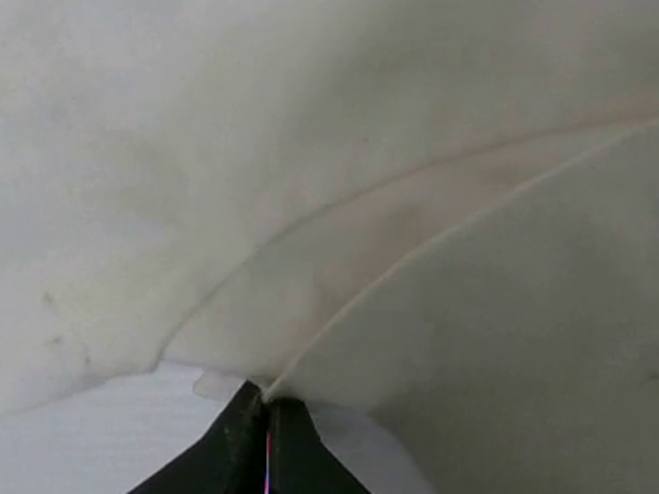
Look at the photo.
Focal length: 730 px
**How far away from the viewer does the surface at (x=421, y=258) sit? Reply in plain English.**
The surface at (x=421, y=258) is at a depth of 133 mm.

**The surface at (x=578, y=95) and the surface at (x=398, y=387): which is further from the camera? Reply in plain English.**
Comparing the surface at (x=398, y=387) and the surface at (x=578, y=95), the more distant object is the surface at (x=398, y=387).

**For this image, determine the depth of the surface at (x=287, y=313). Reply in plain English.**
The estimated depth of the surface at (x=287, y=313) from the camera is 139 mm.

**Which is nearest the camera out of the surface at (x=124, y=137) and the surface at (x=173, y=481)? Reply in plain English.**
From the camera's viewpoint, the closer of the surface at (x=124, y=137) and the surface at (x=173, y=481) is the surface at (x=173, y=481).

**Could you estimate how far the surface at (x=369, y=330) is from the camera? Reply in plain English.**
The estimated depth of the surface at (x=369, y=330) from the camera is 140 mm.

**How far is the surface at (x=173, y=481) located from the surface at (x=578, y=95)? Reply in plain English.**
A straight line from the surface at (x=173, y=481) to the surface at (x=578, y=95) would be 85 mm long.

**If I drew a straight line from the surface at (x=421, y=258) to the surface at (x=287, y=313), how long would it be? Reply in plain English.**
Measured in 3D, the distance from the surface at (x=421, y=258) to the surface at (x=287, y=313) is 28 mm.

